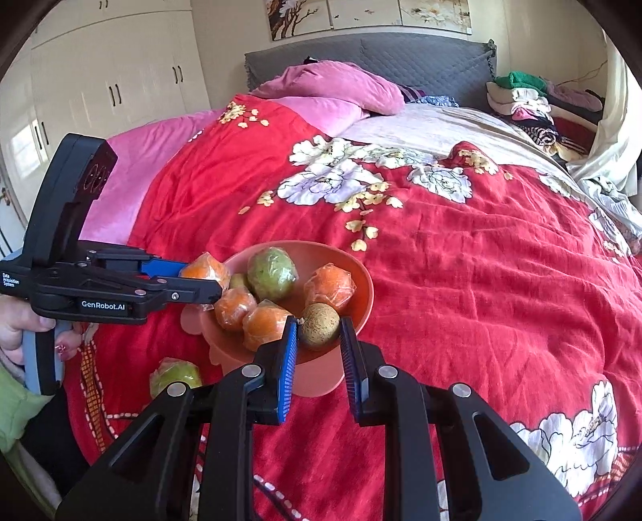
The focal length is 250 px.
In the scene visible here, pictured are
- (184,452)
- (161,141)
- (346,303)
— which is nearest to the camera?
(184,452)

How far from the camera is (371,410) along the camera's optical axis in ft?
0.22

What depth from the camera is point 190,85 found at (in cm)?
188.3

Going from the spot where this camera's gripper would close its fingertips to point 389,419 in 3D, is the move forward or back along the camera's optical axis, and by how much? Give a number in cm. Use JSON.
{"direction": "back", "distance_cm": 6.9}

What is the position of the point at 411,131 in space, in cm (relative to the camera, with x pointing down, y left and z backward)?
(-42.1, -29.8, -66.0)

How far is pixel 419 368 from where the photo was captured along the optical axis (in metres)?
0.14

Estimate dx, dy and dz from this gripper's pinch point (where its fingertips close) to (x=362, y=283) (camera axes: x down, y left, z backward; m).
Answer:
(-0.021, -0.034, -0.062)

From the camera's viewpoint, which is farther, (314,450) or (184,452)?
(314,450)

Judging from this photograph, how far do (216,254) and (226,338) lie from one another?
11.6 cm

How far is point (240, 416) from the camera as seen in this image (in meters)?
0.06

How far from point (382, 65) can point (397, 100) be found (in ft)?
3.26

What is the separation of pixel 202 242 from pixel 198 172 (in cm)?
16.9

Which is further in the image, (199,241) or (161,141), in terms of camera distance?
(161,141)

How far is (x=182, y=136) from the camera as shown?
398 millimetres

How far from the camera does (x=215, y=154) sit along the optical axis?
379 mm

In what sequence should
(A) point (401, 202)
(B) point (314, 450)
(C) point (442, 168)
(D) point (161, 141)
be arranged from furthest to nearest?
1. (D) point (161, 141)
2. (C) point (442, 168)
3. (A) point (401, 202)
4. (B) point (314, 450)

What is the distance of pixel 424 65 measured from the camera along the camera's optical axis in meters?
1.25

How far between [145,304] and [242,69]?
2698mm

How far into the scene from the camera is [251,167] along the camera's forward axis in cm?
42.5

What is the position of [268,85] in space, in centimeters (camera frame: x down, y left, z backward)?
(-71.8, 19.9, -78.8)

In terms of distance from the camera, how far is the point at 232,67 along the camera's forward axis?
5.978ft

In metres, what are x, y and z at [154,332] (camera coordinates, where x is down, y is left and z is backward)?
(0.069, 0.163, -0.200)

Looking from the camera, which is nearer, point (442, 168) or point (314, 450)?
point (314, 450)

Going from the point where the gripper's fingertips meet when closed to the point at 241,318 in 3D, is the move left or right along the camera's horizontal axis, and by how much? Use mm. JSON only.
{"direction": "left", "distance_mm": 61}

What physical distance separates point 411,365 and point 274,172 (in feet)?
1.32

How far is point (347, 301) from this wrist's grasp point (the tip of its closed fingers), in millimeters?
60

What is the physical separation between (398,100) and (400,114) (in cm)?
10.2
